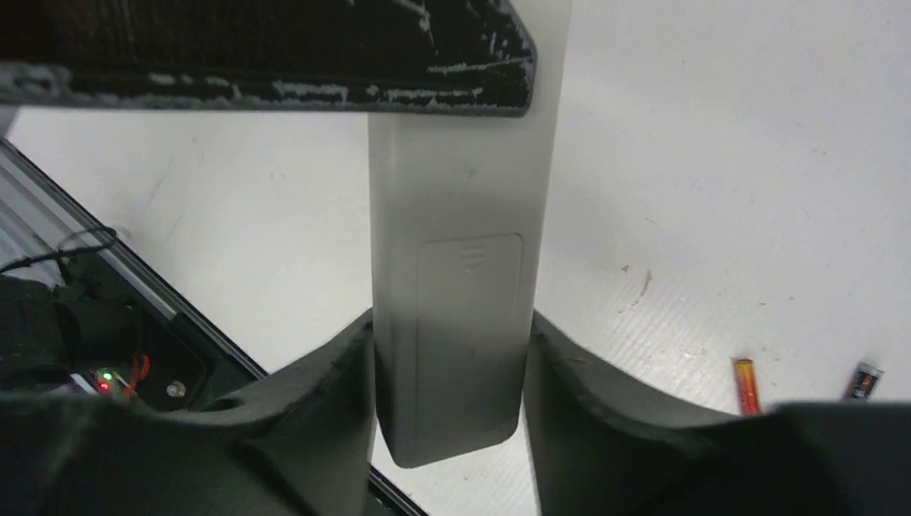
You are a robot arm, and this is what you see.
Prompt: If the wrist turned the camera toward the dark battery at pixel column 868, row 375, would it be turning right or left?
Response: Right

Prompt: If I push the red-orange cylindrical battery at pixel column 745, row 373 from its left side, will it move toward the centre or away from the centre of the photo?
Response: Away from the centre

